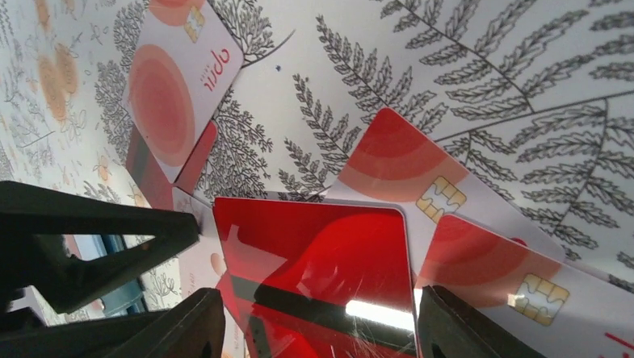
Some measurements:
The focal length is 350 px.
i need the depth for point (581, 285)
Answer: It's about 7 centimeters away.
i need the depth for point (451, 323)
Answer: It's about 7 centimeters away.
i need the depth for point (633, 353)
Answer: It's about 7 centimeters away.
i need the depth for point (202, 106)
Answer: It's about 14 centimeters away.
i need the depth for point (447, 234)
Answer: It's about 9 centimeters away.
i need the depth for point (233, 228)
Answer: It's about 15 centimeters away.
